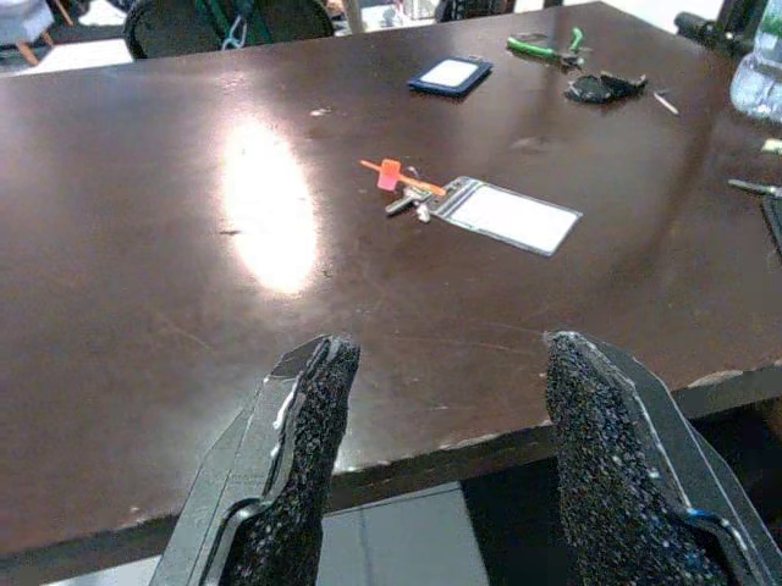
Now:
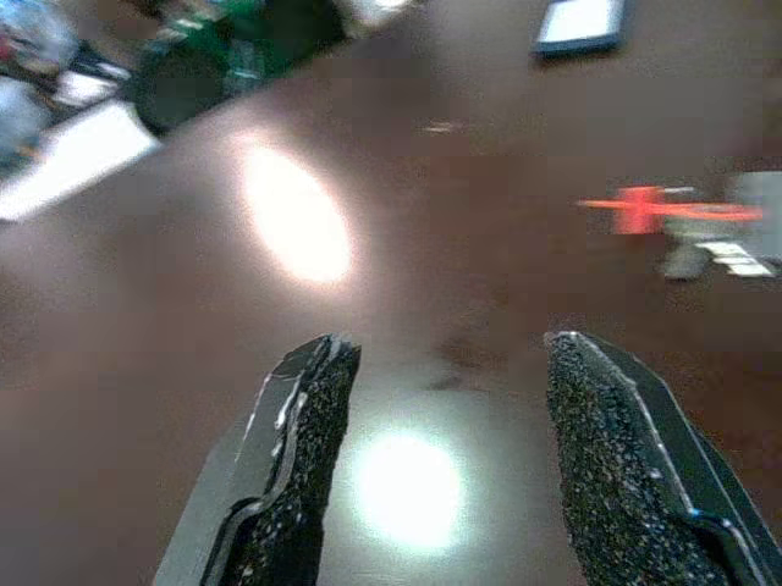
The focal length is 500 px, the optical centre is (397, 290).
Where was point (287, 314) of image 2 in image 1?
[152, 183]
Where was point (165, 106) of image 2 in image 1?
[158, 42]
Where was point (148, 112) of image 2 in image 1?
[137, 43]
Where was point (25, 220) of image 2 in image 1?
out of view
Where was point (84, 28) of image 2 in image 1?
out of view
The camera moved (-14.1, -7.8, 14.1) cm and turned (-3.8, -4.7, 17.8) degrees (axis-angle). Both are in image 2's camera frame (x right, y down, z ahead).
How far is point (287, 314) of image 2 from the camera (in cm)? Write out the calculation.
Match in image 1: (152, 183)
Lens distortion: small
Corrected for the turn = (152, 183) rotated by (3.8, 4.7, -17.8) degrees = (173, 225)
Parallax in x = 173 - 287 = -114 px
Pixels from centre = 173 - 397 = -224 px
Depth = (focal length × move right - pixels from centre × move ahead) / parallax = (500 × (-14.1) - (-224) × 14.1) / (-114) = (-7050 - (-3158.4)) / (-114) = -3891.6 / (-114) = 34.1 cm
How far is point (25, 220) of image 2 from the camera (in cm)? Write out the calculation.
Match in image 1: out of view, so can't triangulate
Estimated depth ≈ 63.7 cm
